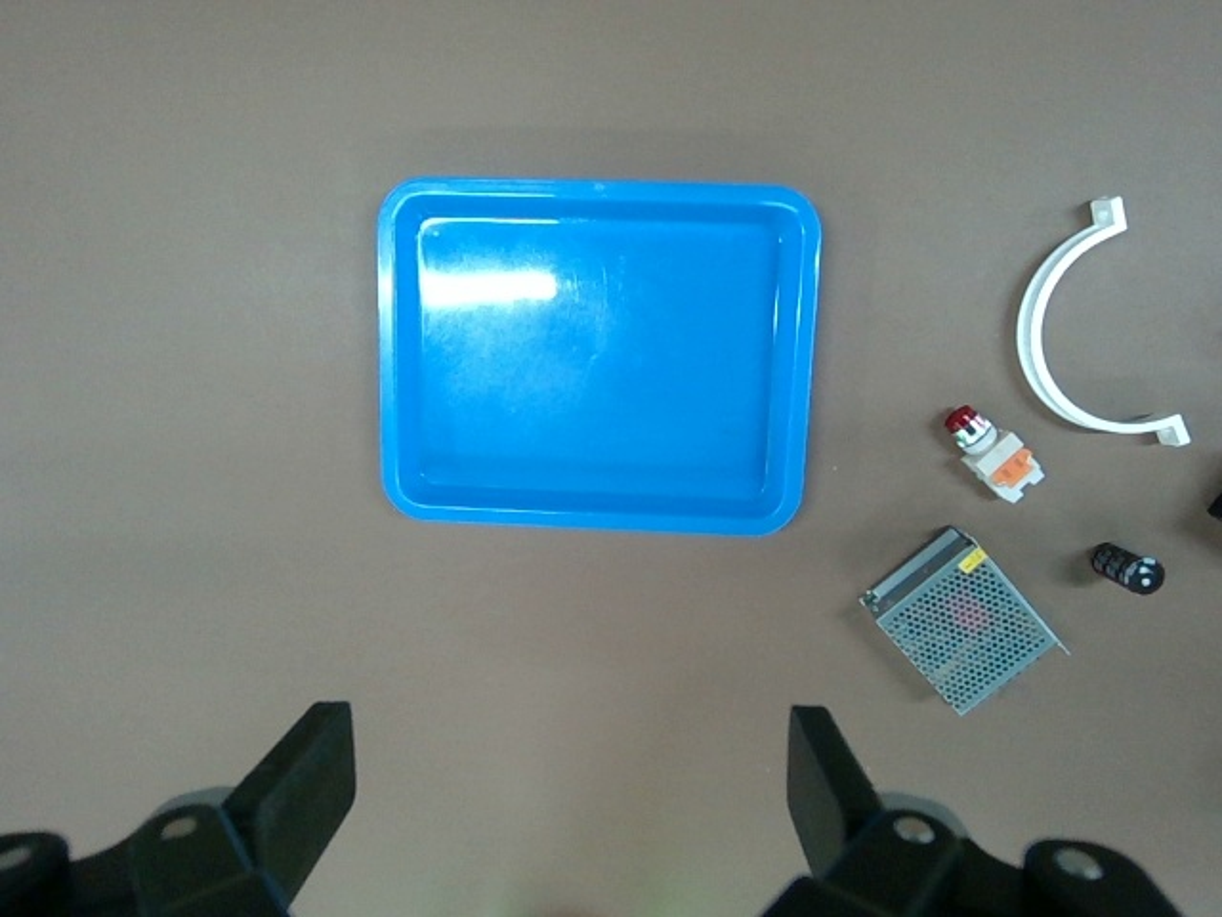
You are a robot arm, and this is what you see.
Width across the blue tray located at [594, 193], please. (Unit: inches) 13.2 inches
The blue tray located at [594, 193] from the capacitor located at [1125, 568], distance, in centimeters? 49.2 centimeters
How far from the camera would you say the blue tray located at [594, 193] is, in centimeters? 54.7 centimeters
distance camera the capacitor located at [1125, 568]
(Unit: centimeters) 56.0 centimeters
